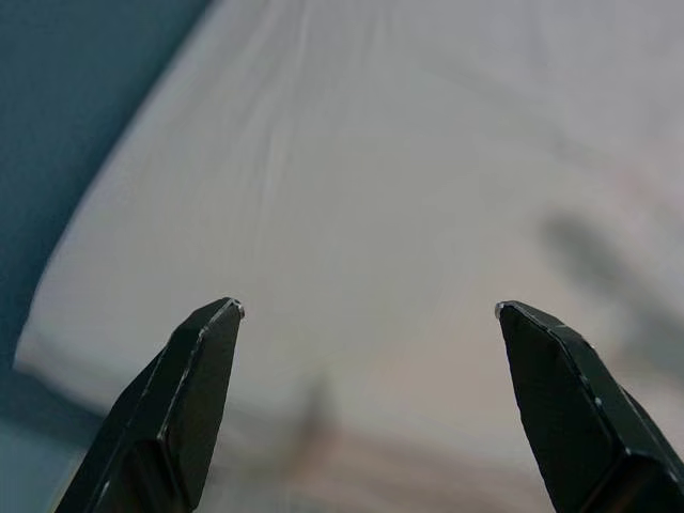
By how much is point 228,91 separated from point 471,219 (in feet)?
0.995

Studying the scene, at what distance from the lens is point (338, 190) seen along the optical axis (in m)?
0.372

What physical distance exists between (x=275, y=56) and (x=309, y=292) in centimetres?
33.2

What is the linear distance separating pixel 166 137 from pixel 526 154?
1.106ft

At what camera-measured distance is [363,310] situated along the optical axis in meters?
0.286

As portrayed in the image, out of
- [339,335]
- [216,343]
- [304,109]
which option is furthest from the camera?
[304,109]

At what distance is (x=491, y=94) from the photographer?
17.87 inches

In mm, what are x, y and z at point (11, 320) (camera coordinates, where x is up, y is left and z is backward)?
(-48, 252, -324)

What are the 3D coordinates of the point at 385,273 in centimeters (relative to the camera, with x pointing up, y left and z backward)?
(-1.2, -2.6, -30.5)

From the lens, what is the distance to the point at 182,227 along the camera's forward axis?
0.363m

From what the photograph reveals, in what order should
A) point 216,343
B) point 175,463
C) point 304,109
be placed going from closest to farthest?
point 175,463, point 216,343, point 304,109

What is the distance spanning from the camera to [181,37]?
47.2 centimetres

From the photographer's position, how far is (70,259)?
1.143 ft

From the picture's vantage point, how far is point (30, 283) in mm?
334

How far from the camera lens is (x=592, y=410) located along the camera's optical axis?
72 mm

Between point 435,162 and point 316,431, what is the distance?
24.6cm

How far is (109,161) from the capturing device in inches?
15.56

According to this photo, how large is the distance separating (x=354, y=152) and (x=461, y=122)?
0.363 ft

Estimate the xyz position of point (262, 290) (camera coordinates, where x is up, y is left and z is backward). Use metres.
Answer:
(-0.024, 0.060, -0.308)

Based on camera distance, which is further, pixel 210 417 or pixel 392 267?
pixel 392 267

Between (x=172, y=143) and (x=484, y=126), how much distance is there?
302mm

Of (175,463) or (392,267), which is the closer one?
(175,463)
